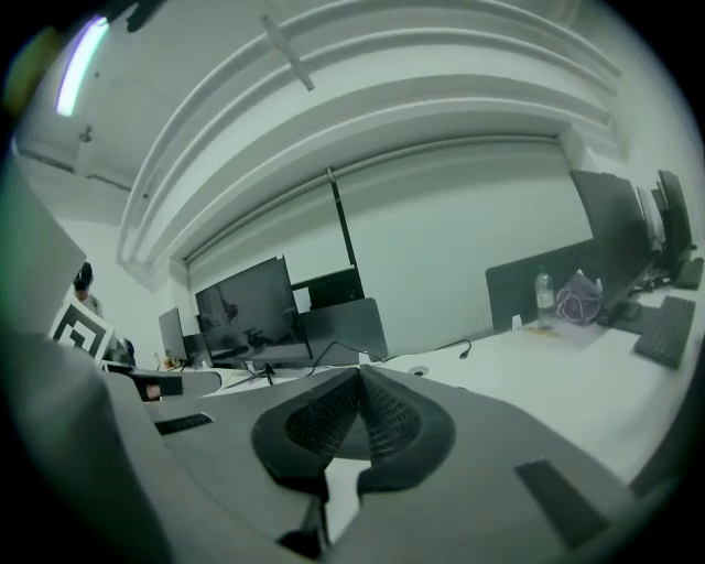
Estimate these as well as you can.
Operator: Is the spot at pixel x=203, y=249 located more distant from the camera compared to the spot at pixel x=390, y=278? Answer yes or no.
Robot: yes
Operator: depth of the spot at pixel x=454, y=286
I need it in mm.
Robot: 800 mm
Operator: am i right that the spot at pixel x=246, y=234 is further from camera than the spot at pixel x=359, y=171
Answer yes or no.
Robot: yes
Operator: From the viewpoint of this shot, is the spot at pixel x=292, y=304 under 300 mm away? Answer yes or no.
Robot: no
